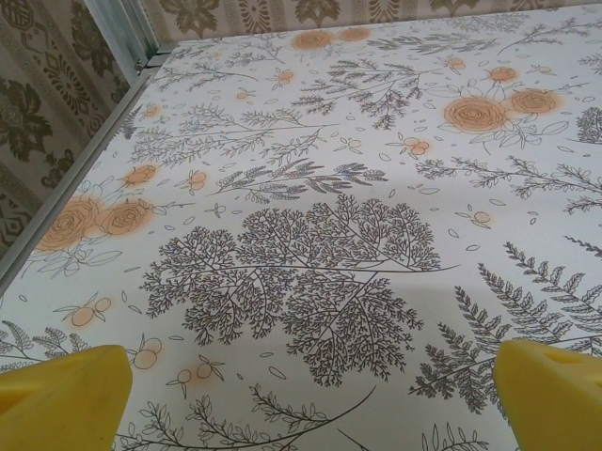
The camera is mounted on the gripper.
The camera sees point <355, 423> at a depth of 141 mm.
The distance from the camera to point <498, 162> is 218 mm.
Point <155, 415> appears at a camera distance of 153 mm.
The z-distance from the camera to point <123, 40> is 412 mm.
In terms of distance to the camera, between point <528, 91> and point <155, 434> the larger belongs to point <528, 91>.
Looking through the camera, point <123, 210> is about 236 mm away.
